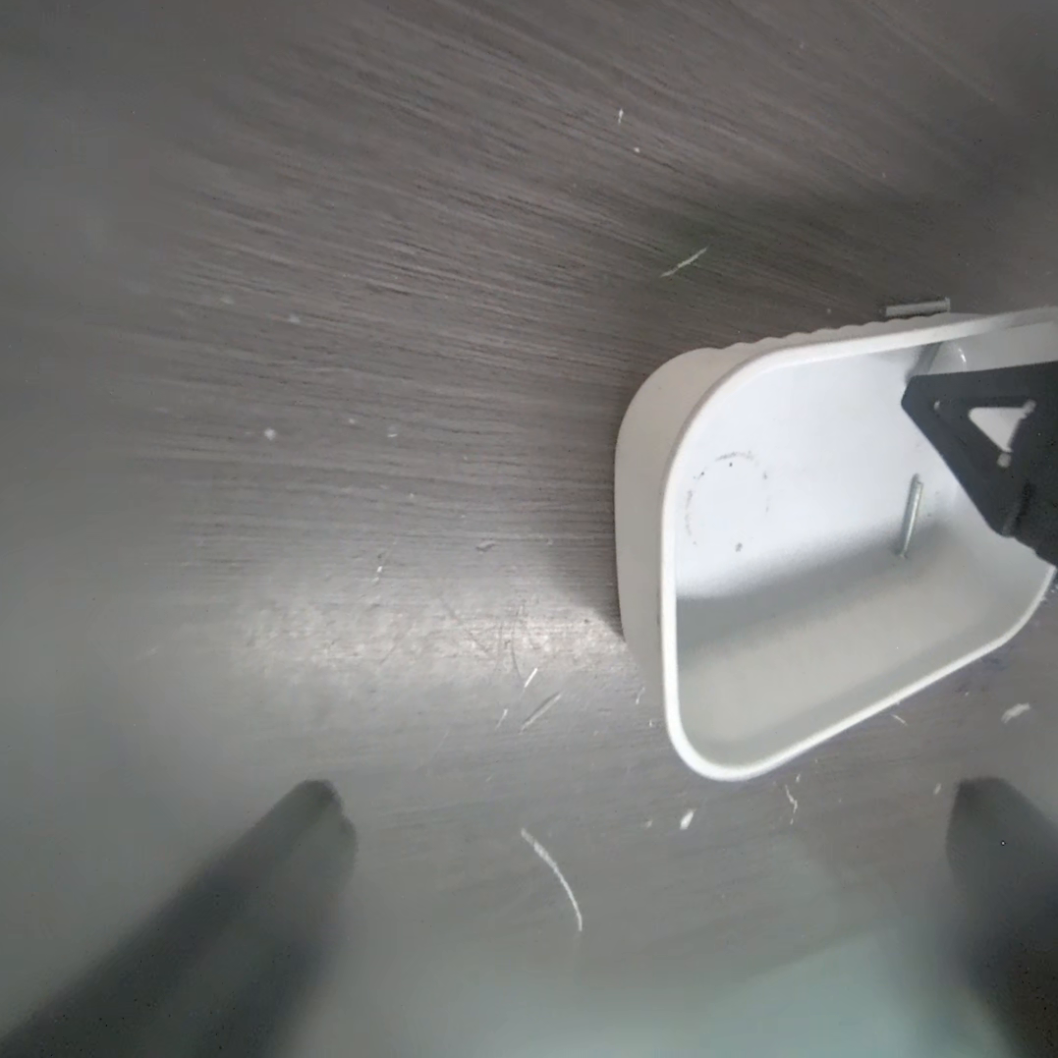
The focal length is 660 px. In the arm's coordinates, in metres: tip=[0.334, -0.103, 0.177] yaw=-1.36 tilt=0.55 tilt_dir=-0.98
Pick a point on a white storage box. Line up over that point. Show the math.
White storage box: at (788, 629)
Going straight down, the gripper lands at: (400, 501)
Offset right in the image ≈ 0.176 m
Offset up in the image ≈ -0.090 m
Image right, in the arm's axes = (cos(yaw), sin(yaw)) = (cos(-1.36), sin(-1.36)) = (0.209, -0.978)
Image up, in the arm's axes = (-sin(yaw), cos(yaw)) = (0.978, 0.209)
Move = offset right · image right + offset up · image up = 0.176 · (0.209, -0.978) + (-0.090) · (0.978, 0.209) = (-0.051, -0.191) m
New position = tip + move = (0.334, -0.103) + (-0.051, -0.191) = (0.283, -0.294) m
Distance to move = √((-0.051)² + (-0.191)²) = 0.198 m
Lined up already (within 0.02 m)? 0.198 ≥ 0.02, so no
